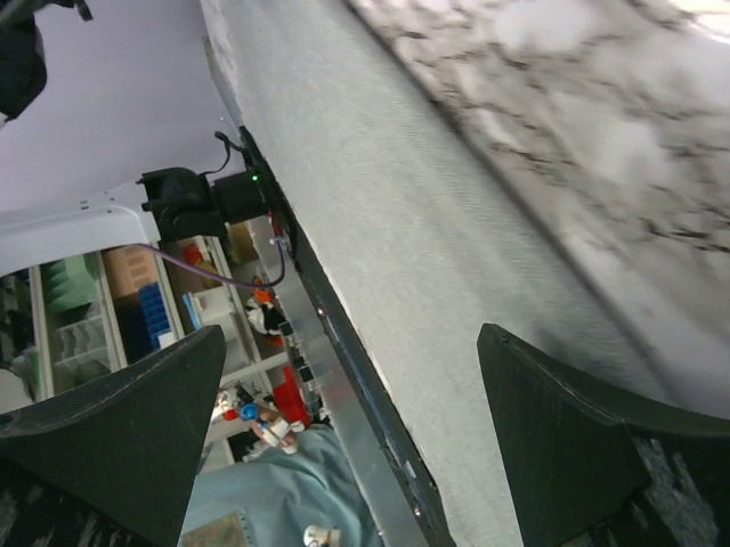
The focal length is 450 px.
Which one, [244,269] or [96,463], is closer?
[96,463]

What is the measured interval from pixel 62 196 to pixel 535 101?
904 millimetres

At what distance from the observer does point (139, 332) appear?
97.05 inches

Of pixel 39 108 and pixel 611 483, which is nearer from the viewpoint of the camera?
pixel 611 483

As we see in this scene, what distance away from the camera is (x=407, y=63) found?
0.555 ft

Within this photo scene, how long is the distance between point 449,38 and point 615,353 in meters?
0.107

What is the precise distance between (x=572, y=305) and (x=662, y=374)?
0.030 m

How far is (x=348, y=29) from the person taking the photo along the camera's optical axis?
0.674 feet

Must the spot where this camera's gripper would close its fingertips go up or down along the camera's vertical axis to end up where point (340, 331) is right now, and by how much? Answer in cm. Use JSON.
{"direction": "down", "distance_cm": 4.2}

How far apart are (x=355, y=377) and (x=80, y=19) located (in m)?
0.601

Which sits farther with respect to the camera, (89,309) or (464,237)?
(89,309)

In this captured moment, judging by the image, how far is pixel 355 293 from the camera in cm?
37.3

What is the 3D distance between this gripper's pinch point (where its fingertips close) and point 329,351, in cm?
48.6

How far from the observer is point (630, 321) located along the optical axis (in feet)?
0.375

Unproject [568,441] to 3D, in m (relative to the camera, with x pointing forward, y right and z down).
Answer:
(0.084, 0.038, 0.031)

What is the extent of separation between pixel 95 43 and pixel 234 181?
1.011 ft

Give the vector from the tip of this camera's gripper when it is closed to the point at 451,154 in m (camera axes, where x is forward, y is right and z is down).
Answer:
(0.014, 0.036, -0.064)

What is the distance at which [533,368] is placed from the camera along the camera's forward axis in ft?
0.335

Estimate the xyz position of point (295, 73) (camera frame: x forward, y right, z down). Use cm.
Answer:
(30.4, -4.9, -13.8)

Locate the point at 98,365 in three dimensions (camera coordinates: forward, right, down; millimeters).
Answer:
(2282, -1387, 460)

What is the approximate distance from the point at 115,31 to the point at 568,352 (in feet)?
2.431

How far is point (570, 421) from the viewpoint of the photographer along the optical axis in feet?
0.271

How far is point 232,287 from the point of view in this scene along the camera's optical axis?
96.94 inches

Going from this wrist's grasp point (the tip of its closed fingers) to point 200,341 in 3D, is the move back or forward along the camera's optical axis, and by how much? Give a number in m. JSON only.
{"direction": "back", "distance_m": 0.019}

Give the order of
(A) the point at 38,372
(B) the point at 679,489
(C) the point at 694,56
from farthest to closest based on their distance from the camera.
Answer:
(A) the point at 38,372, (C) the point at 694,56, (B) the point at 679,489

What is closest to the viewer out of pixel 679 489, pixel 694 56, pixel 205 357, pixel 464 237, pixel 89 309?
pixel 679 489

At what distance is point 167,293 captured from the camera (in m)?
2.440
